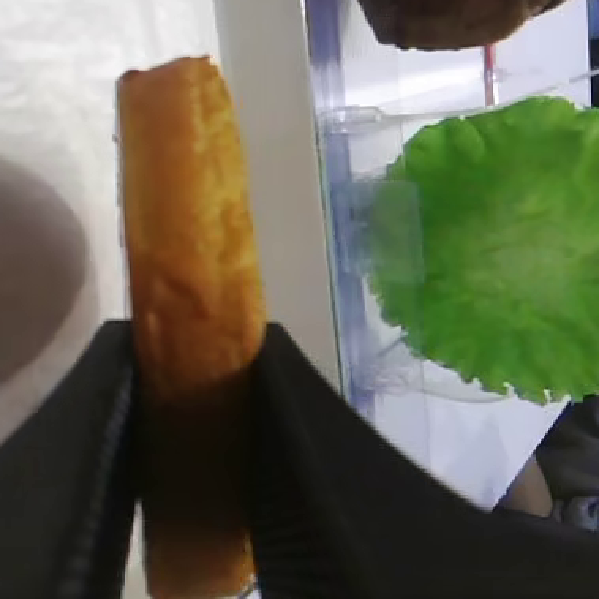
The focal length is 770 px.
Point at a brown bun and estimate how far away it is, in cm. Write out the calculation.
Pixel: (192, 247)
Endpoints: (135, 334), (265, 326)
Span in pixels = √((265 - 135)² + (334 - 326)²) = 130 px
Physical span ≈ 1.8 cm
Distance from the camera = focal length · physical span / span in pixels = 770 · 1.8 / 130 = 10.7 cm
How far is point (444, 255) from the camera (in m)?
0.296
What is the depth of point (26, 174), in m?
0.185
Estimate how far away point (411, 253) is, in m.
0.288
